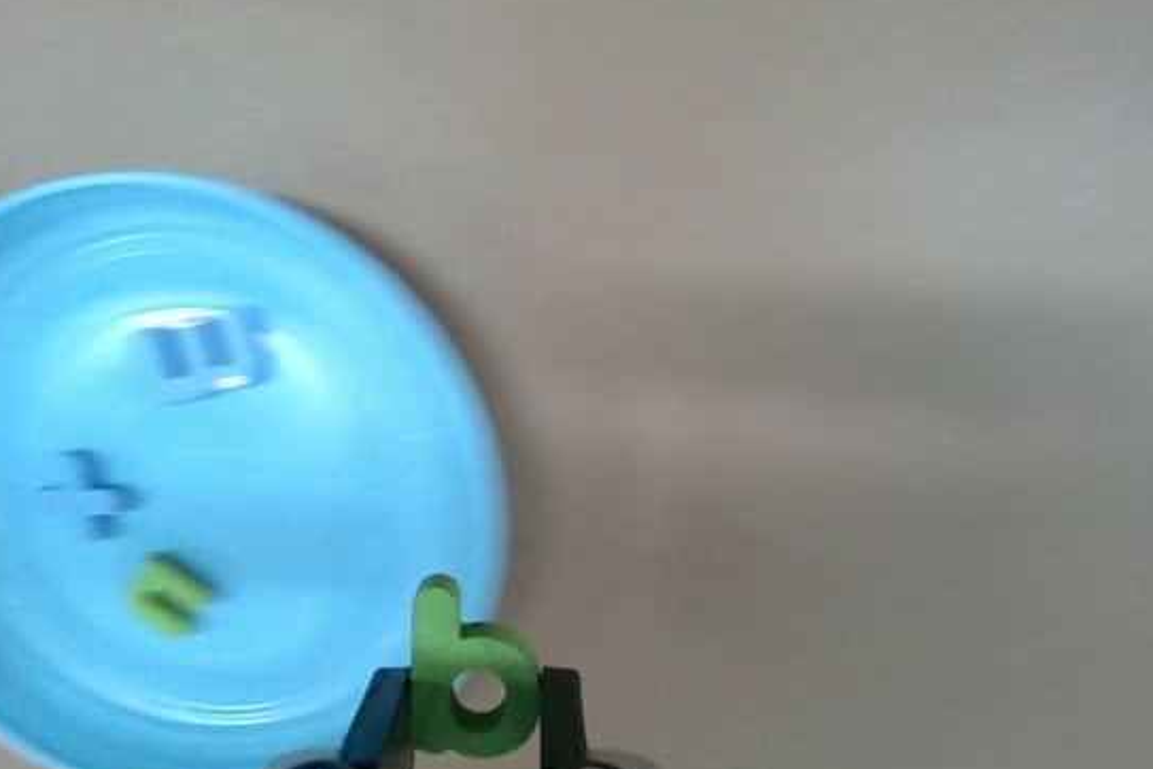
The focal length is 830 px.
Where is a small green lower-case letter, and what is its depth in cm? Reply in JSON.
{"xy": [449, 648], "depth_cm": 14.5}
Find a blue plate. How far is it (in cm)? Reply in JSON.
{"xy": [170, 449], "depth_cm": 26.4}
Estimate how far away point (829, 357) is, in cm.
25.2
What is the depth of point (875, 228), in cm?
24.2
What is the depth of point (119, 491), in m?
0.268
